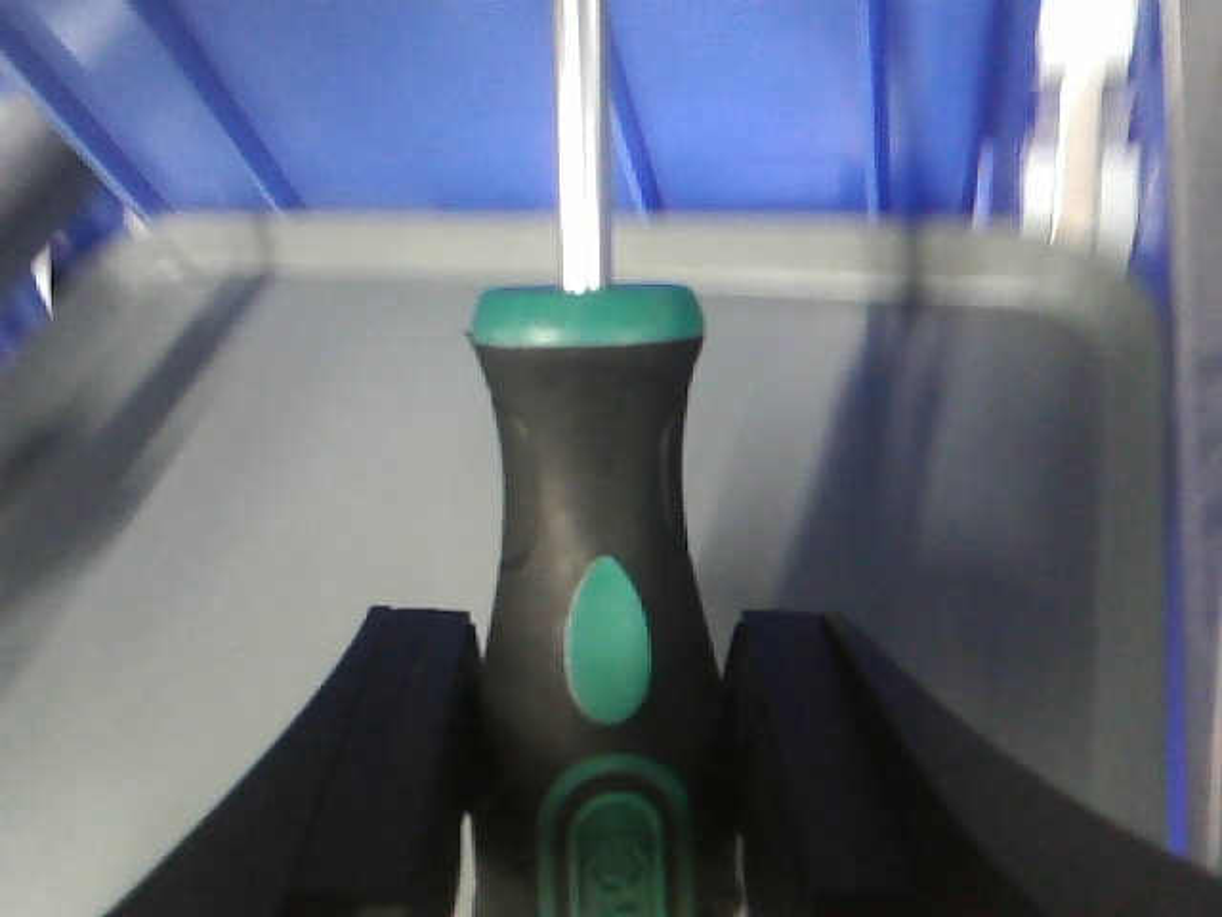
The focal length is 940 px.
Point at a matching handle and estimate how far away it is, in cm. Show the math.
Location: (598, 631)
Opposite edges: (495, 605), (699, 600)
Span in the image = √((699 − 495)² + (605 − 600)²) = 204 px
Actual span ≈ 2.2 cm
Distance from the camera = focal length × actual span ÷ span in the image = 940 × 2.2 ÷ 204 = 10.1 cm
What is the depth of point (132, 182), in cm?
32.7
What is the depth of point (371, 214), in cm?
30.6
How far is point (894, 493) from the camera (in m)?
0.213
